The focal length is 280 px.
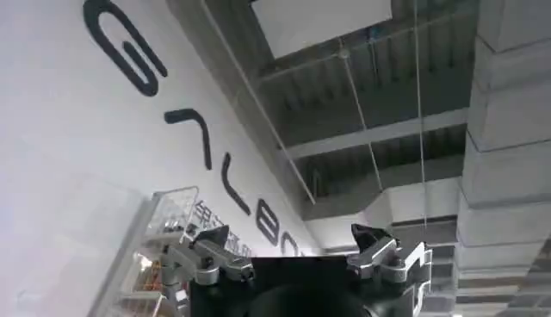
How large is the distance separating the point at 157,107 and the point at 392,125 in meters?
1.408

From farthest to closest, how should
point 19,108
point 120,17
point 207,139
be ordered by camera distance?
1. point 207,139
2. point 120,17
3. point 19,108

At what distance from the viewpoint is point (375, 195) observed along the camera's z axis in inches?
81.34

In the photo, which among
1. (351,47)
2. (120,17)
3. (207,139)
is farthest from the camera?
(351,47)

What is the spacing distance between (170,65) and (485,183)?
1780 millimetres

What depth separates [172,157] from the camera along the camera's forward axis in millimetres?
960

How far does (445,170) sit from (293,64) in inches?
52.39

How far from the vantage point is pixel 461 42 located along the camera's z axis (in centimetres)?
156.1

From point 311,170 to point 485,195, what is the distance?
45.35 inches

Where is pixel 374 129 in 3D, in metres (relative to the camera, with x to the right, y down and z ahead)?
(0.683, -0.182, 1.784)

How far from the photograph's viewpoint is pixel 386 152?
2101 mm

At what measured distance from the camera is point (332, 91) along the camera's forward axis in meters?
1.908

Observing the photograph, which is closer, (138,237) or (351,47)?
(138,237)

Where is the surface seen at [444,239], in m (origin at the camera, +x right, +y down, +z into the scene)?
(1.442, 0.657, 2.250)

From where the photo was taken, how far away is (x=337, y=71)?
1.796 meters

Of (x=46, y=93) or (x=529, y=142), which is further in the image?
(x=529, y=142)

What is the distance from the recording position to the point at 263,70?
71.04 inches

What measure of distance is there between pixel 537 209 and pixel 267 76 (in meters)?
1.833

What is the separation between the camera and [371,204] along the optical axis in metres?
2.035

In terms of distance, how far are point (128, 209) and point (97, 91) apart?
1.069ft

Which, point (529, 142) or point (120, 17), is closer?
point (120, 17)

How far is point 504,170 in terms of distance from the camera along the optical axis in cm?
149.7

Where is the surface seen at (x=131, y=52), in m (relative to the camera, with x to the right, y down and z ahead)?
(-0.432, -0.333, 0.880)
